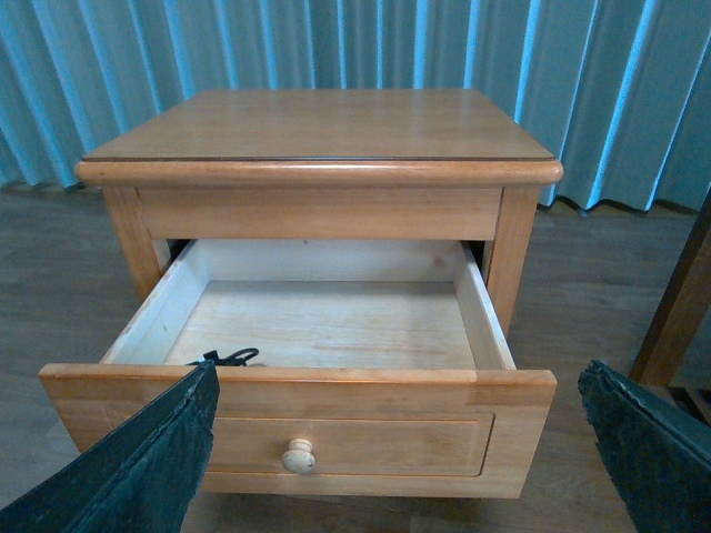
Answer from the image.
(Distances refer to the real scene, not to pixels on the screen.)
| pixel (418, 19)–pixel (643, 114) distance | 0.75 m |
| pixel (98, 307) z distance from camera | 1.07 m |
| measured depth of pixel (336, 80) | 1.40 m |
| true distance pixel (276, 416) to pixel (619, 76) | 1.42 m |
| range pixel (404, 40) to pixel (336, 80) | 0.24 m |
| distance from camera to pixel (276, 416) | 0.33 m |
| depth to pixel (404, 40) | 1.33 m |
